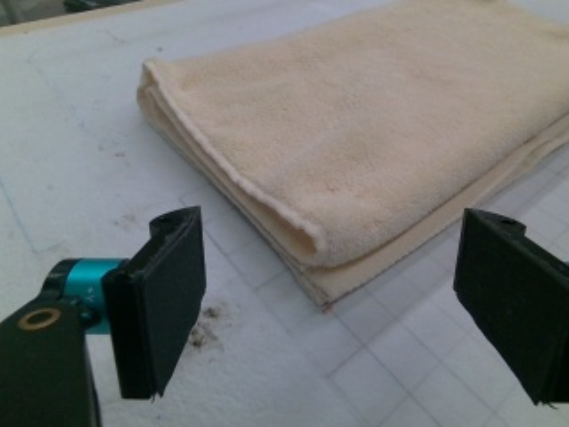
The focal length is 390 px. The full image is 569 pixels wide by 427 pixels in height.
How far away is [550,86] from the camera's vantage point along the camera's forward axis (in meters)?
0.25

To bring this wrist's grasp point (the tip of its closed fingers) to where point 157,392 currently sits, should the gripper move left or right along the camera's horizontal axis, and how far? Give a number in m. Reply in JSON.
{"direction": "left", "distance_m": 0.036}

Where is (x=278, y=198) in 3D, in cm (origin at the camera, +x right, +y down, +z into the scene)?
(-0.3, -0.7, 16.9)

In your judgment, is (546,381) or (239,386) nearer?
(546,381)

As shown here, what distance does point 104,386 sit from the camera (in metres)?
0.14

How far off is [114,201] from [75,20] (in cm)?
27.0

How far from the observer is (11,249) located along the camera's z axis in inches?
7.25

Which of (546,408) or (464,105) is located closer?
(546,408)

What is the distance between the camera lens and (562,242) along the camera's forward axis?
19.8 cm

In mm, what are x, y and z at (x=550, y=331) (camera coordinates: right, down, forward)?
(48, 21, 68)

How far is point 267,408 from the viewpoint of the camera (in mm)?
140

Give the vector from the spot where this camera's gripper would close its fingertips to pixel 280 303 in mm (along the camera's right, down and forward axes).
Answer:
(-14, 32, 56)

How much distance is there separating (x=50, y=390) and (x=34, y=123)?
0.26m

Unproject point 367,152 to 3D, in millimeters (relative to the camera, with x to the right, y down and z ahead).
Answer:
(43, -32, 198)

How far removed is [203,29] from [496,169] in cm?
28.6

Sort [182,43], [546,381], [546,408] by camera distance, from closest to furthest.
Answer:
[546,381] < [546,408] < [182,43]

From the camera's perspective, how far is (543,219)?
0.21 meters

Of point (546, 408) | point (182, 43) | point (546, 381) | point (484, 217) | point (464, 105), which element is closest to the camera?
point (546, 381)

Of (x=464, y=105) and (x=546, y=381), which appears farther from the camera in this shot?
(x=464, y=105)

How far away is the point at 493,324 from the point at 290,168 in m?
0.12

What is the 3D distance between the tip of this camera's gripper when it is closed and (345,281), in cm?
5.6

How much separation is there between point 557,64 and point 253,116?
0.23 metres

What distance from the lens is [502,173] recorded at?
0.704 feet

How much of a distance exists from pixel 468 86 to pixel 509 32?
115 millimetres

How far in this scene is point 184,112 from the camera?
0.706 feet

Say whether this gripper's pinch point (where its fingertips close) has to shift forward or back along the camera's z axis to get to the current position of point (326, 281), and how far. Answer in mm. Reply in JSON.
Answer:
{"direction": "forward", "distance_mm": 48}

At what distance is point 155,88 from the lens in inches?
9.14
